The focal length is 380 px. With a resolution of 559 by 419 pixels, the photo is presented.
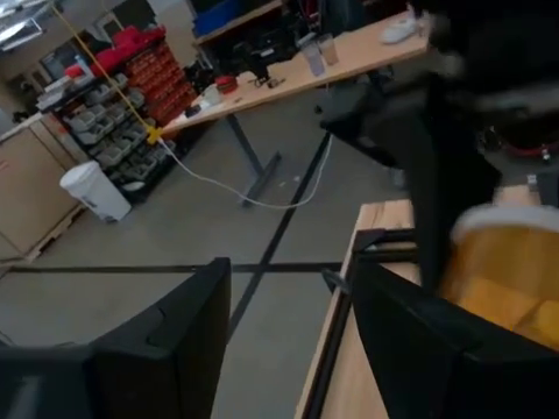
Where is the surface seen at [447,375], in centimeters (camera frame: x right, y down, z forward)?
(2.8, 2.8, 6.4)

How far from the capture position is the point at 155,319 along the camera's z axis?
6.7 centimetres

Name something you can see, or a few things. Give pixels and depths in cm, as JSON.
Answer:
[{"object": "bottle", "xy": [524, 274], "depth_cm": 10.3}]

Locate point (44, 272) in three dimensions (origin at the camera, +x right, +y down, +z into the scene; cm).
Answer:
(-238.9, 64.6, 370.4)

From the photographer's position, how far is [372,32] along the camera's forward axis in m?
2.42

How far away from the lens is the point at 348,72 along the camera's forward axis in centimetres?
202.6

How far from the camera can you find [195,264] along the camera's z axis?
2663 mm

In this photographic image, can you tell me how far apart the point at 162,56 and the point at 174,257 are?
3.08 meters

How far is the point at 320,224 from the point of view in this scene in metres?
2.41

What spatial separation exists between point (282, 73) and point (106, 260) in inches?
87.88

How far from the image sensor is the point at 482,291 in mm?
108

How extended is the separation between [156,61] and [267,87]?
9.510 ft

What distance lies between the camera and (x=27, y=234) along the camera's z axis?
13.336 feet

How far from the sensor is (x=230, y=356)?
1.85 metres

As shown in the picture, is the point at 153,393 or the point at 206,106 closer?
the point at 153,393

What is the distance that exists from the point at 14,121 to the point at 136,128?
6.512 ft

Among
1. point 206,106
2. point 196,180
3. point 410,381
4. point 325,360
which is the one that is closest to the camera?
point 410,381

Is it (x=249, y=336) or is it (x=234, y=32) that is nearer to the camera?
(x=249, y=336)
